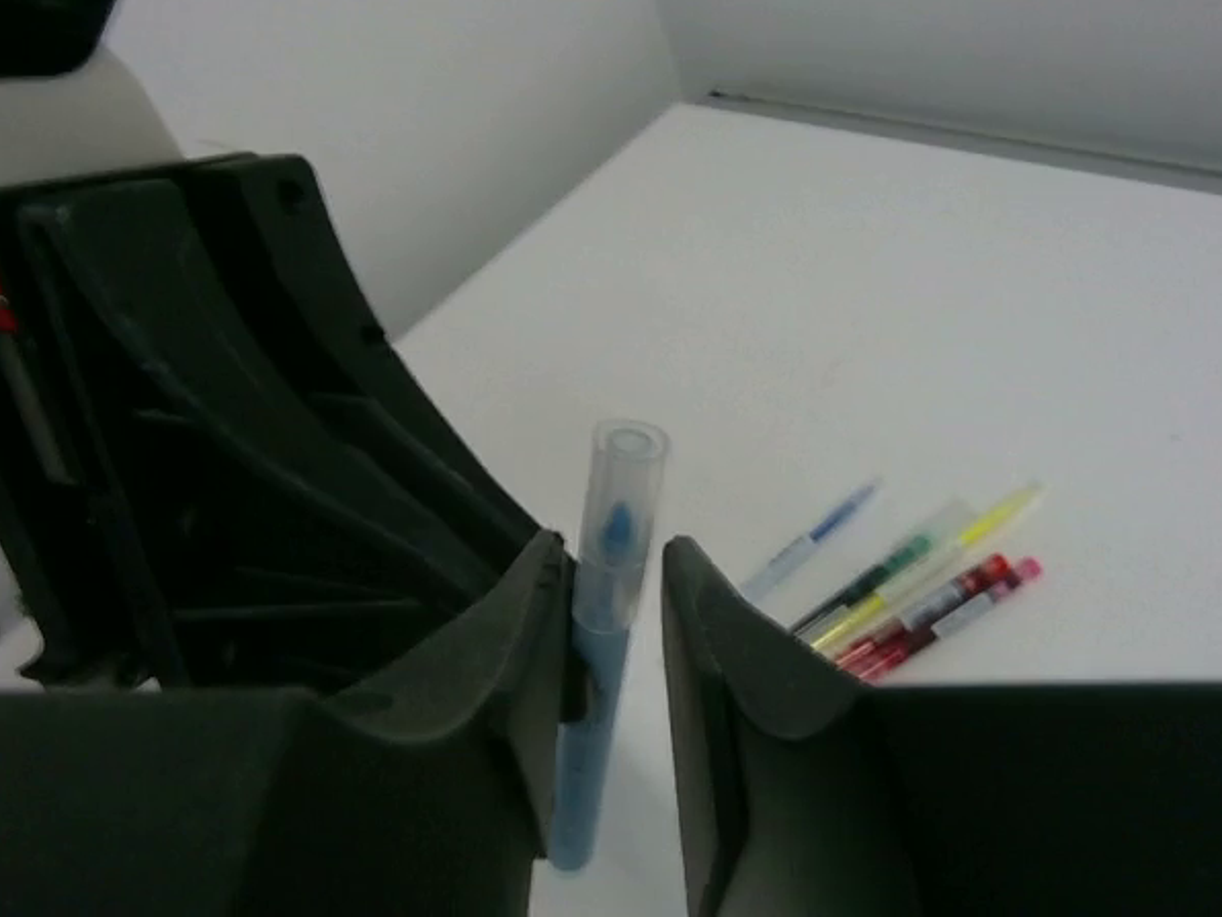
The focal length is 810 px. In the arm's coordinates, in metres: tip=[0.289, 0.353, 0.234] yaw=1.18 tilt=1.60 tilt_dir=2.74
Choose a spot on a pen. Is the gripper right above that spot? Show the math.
Pen: at (798, 552)
Where the gripper would land: (838, 894)
Gap right in the image ~ 0.010 m, ignoring height (the point only appears left of the landing spot because of the viewpoint)
Gap up in the image ~ 0.160 m
Image right, in the arm's axes = (cos(yaw), sin(yaw)) = (cos(1.18), sin(1.18)) = (0.381, 0.925)
Image up, in the arm's axes = (-sin(yaw), cos(yaw)) = (-0.925, 0.381)
Move = gap right * image right + gap up * image up = 0.010 * (0.381, 0.925) + 0.160 * (-0.925, 0.381) = (-0.144, 0.070) m
Target = tip + move = (0.289, 0.353) + (-0.144, 0.070) = (0.145, 0.423) m
Length of the move = sqrt((-0.144)**2 + 0.070**2) = 0.160 m
Lined up (within 0.02 m)? 0.160 >= 0.02, so no
